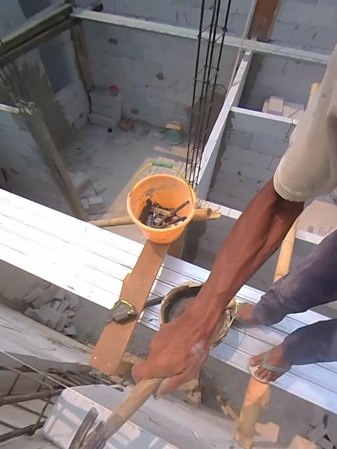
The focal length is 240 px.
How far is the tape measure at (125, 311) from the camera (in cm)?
94.4
